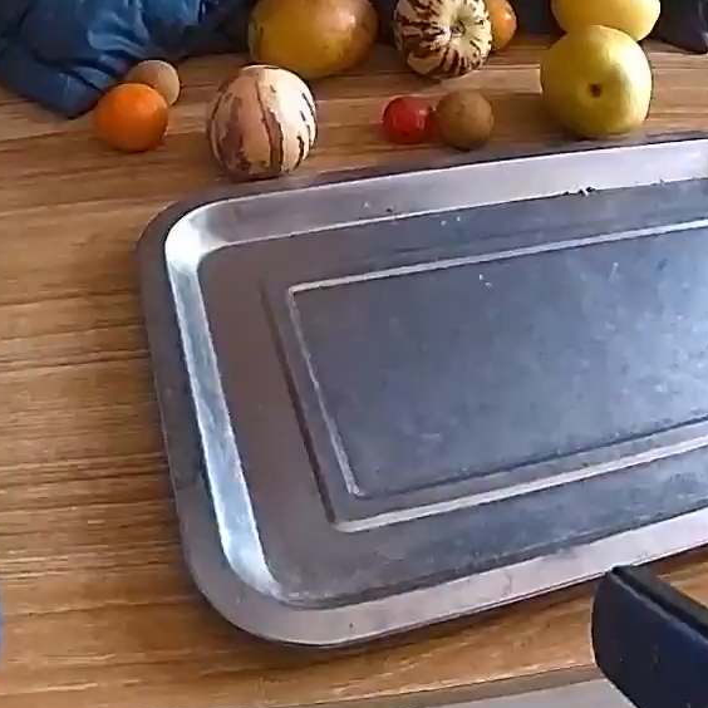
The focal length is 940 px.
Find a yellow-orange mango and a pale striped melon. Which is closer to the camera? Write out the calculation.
Yellow-orange mango: pixel (311, 28), depth: about 43.7 cm
Pale striped melon: pixel (261, 122), depth: about 38.2 cm
Compare the depths: 38.2 < 43.7
Closer to the camera: pale striped melon
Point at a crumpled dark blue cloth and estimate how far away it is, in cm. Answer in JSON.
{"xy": [89, 32], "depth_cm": 44.7}
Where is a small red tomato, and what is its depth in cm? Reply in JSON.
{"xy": [406, 119], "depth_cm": 41.8}
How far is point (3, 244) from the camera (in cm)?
38.0
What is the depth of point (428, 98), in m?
0.458
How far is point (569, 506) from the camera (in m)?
0.283
